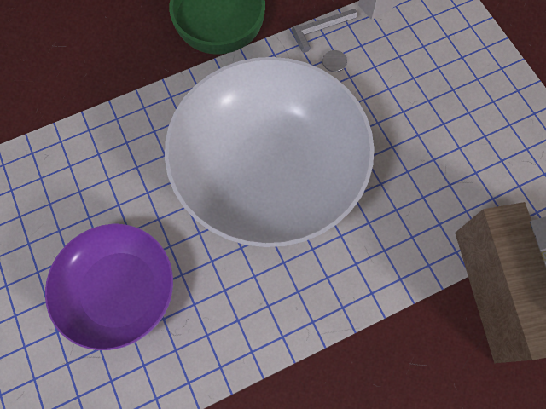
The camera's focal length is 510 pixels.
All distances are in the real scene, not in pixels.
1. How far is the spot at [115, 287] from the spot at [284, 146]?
7 inches
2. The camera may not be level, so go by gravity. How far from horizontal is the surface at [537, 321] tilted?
0°
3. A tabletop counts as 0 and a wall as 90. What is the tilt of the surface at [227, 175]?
4°
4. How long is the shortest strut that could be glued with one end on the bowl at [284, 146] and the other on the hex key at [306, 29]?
2 inches
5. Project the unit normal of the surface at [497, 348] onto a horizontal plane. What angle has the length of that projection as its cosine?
0°
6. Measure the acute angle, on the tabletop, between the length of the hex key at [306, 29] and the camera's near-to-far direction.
70°
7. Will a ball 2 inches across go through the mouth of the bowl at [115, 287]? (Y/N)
Y
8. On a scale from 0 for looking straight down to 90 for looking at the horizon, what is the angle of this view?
19°
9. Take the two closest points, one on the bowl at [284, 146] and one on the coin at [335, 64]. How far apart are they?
2 inches
